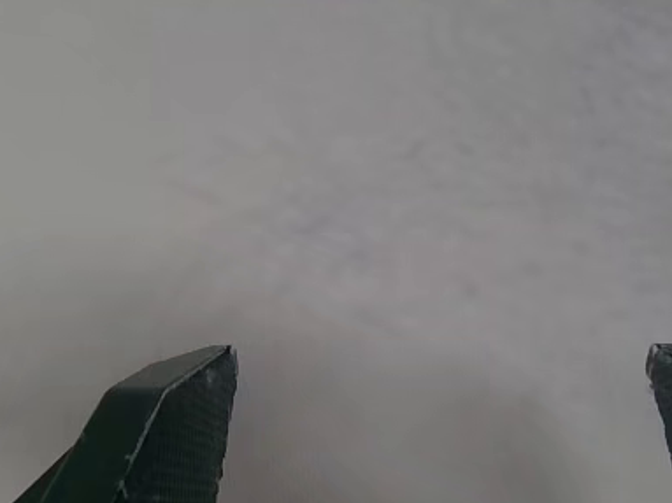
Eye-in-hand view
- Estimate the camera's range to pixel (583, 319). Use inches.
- 6.4 in
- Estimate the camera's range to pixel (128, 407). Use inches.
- 2.9 in
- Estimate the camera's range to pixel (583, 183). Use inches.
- 7.9 in
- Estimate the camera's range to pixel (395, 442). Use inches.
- 5.3 in
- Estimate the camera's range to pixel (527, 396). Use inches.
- 5.6 in
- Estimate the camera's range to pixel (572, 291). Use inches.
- 6.6 in
